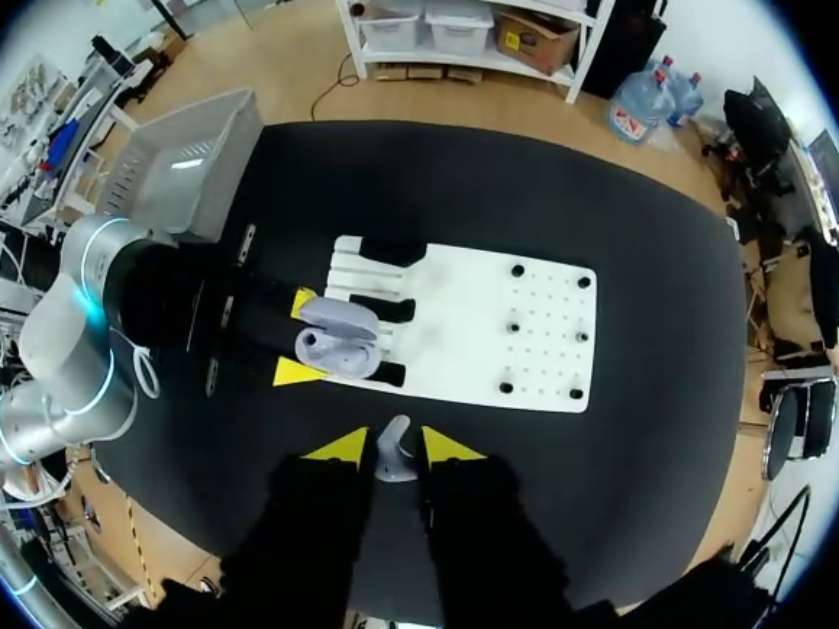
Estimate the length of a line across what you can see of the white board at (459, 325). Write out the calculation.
Real size ≈ 15.7 cm
Edges: (450, 401), (469, 250)
Apparent size = sqrt((469 - 450)^2 + (401 - 250)^2) = 152 px
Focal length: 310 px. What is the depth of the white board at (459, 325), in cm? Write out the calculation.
Distance = focal length * real size / apparent size = 310 * 15.7 / 152 = 32.0 cm
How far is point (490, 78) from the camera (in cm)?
121.9
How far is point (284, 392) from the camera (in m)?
0.315
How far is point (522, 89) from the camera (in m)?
1.194
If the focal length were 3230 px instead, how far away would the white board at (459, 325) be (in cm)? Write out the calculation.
Distance = focal length * real size / apparent size = 3230 * 15.7 / 152 = 333.6 cm
